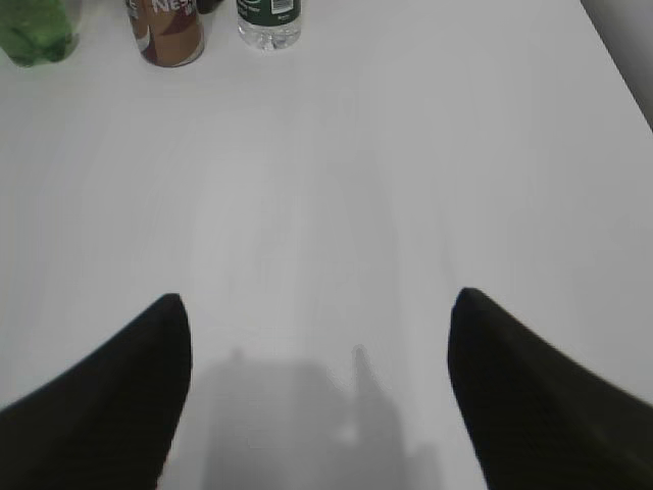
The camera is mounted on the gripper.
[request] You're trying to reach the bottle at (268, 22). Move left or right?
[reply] left
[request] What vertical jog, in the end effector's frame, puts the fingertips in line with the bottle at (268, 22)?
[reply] up 5.5 centimeters
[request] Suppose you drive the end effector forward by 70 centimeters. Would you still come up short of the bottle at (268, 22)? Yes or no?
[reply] no
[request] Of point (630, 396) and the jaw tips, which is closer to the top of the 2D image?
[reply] the jaw tips
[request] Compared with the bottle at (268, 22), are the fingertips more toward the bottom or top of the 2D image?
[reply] bottom
